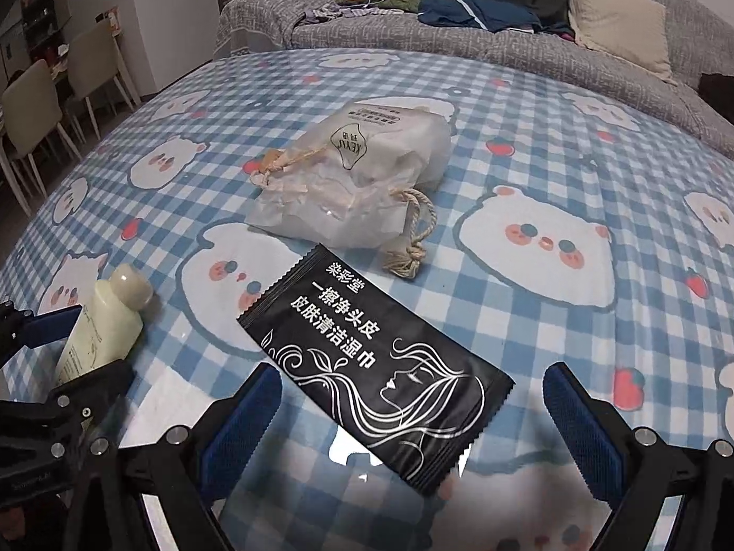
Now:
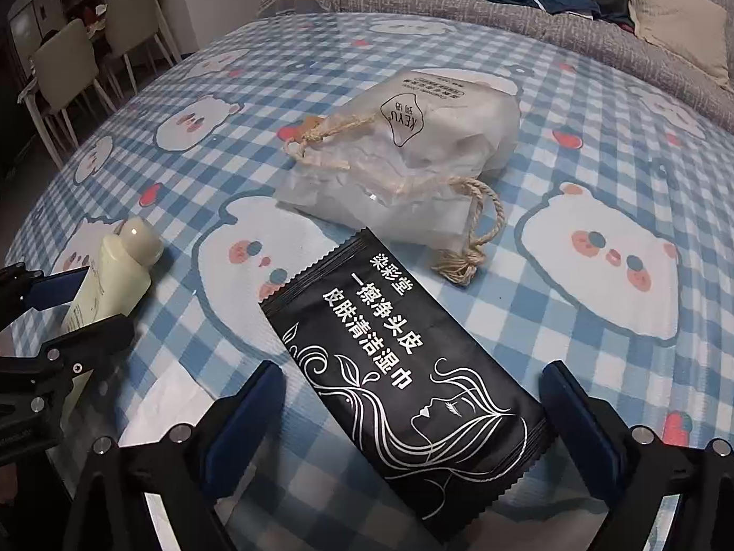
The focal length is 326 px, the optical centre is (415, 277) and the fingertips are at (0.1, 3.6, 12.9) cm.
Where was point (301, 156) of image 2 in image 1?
[266, 184]
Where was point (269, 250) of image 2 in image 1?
[244, 267]
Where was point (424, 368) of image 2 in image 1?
[384, 349]
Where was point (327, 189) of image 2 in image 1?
[290, 209]
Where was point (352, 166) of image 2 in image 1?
[310, 189]
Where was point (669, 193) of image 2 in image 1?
[600, 183]
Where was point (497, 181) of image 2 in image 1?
[436, 192]
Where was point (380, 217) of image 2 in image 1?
[336, 229]
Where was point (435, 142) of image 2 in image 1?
[377, 163]
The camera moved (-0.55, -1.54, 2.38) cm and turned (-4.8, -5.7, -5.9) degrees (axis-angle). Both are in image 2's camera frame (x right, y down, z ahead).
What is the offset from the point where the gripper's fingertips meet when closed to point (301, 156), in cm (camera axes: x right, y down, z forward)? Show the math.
Match in image 1: (266, 184)
Lens distortion: too large to triangulate
Depth by eye: about 15.3 cm
Right of the camera: about -5.9 cm
Down from the camera: about -6.3 cm
Offset = (right, down, depth) - fingertips = (-5.9, -6.3, 15.3) - (0.1, 3.6, 12.9) = (-6.0, -9.9, 2.4) cm
Is that point where the fingertips would close? no
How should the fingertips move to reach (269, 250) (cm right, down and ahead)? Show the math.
Match in image 1: (244, 267)
Lens distortion: large, but it mostly cancels out here
Corrected for the turn = (244, 267) rotated by (4.8, 5.7, 5.9) degrees = (285, 225)
Shift in y = 225 - 250 = -25 px
Pixels from centre = 225 - 277 = -52 px
Depth = (focal length * move down - pixels from centre * move ahead) / shift = (326 * (-1.54) - (-52) * 2.38) / (-25) = (-502.04 - (-123.76)) / (-25) = -378.28 / (-25) = 15.1 cm
Right of the camera: about -7.3 cm
Down from the camera: about -1.3 cm
Offset = (right, down, depth) - fingertips = (-7.3, -1.3, 15.1) - (0.1, 3.6, 12.9) = (-7.4, -4.9, 2.2) cm
Is that point where the fingertips would close? no
